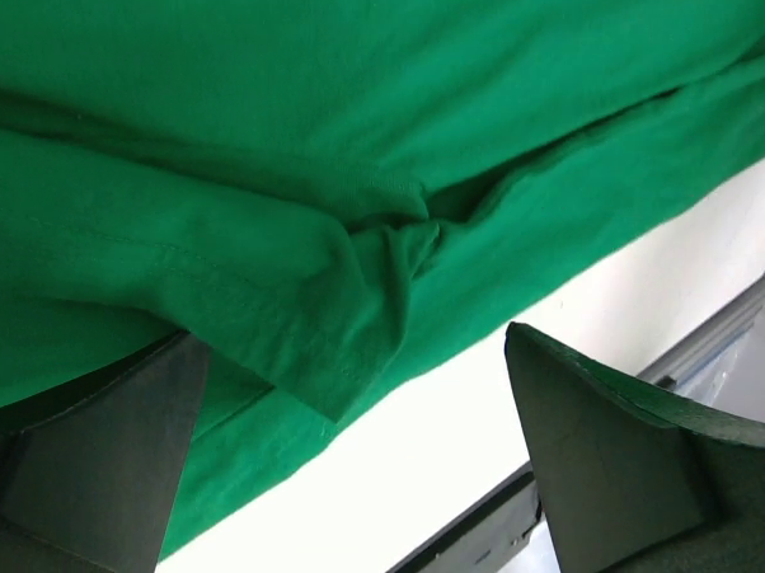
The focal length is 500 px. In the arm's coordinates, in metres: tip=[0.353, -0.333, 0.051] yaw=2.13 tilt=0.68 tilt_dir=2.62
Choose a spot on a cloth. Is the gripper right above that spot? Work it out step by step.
Cloth: at (328, 169)
Where the gripper would land: (340, 322)
Error right in the picture ~ 0.008 m, ignoring height (the point only appears left of the landing spot because of the viewpoint)
Error up in the picture ~ 0.042 m
Picture right, in the arm's axes = (cos(yaw), sin(yaw)) = (cos(2.13), sin(2.13)) = (-0.531, 0.848)
Picture up, in the arm's axes = (-sin(yaw), cos(yaw)) = (-0.848, -0.531)
Move = error right * picture right + error up * picture up = 0.008 * (-0.531, 0.848) + 0.042 * (-0.848, -0.531) = (-0.040, -0.016) m
New position = tip + move = (0.353, -0.333) + (-0.040, -0.016) = (0.313, -0.349) m
Distance to move = sqrt((-0.040)**2 + (-0.016)**2) = 0.043 m
Lined up (within 0.02 m)? 0.043 >= 0.02, so no
